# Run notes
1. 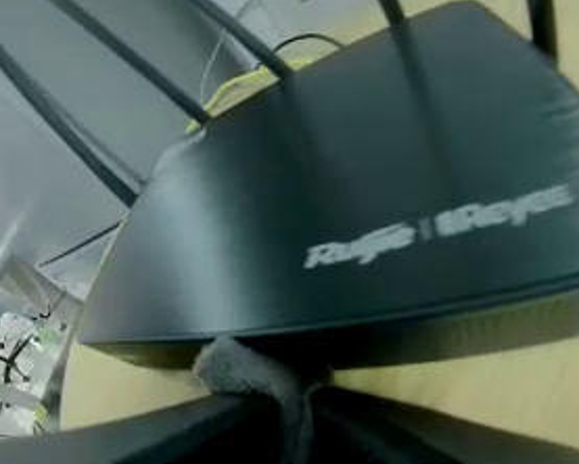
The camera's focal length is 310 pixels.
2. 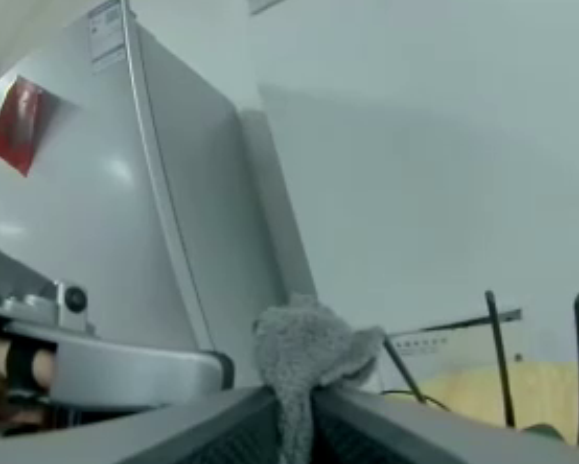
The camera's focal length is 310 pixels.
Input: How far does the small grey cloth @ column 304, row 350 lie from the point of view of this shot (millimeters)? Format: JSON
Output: {"result_mm": 107}
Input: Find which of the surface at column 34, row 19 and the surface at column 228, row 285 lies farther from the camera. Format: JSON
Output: {"result": "surface at column 34, row 19"}
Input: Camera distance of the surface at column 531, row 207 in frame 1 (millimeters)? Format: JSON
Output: {"result_mm": 66}
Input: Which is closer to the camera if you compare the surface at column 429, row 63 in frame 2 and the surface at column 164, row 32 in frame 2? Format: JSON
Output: {"result": "surface at column 429, row 63 in frame 2"}
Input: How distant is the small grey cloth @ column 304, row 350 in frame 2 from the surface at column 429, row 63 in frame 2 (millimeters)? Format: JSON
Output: {"result_mm": 654}
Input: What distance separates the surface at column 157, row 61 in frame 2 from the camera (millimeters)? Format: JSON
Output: {"result_mm": 513}
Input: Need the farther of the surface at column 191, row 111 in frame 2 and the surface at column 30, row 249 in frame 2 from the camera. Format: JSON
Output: {"result": "surface at column 191, row 111 in frame 2"}
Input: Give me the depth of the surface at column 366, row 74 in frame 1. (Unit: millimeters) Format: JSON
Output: {"result_mm": 144}
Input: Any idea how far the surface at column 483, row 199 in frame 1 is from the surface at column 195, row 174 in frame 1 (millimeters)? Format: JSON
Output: {"result_mm": 160}
